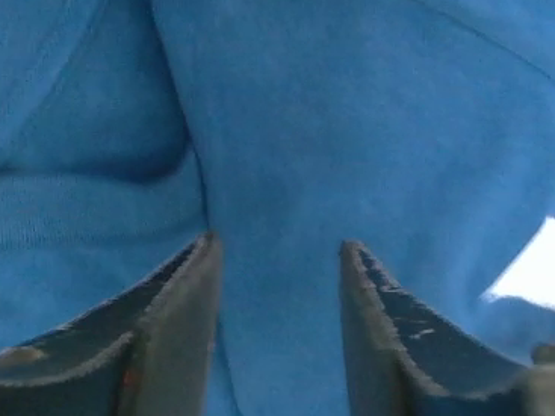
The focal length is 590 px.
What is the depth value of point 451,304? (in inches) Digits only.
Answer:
9.3
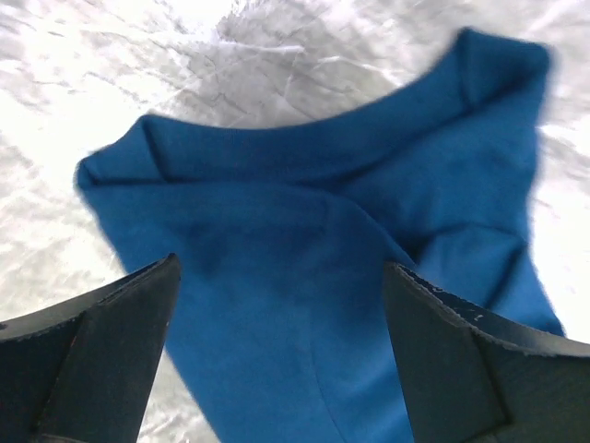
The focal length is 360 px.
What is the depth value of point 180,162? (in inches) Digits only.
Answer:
6.0
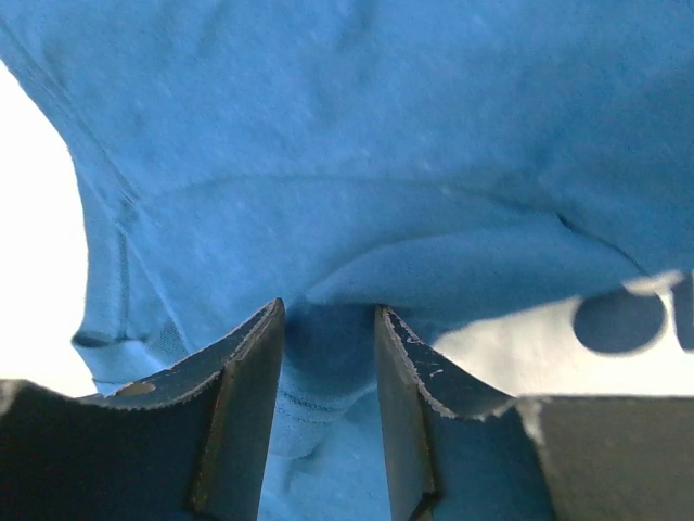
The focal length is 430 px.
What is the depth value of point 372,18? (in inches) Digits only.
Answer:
5.4
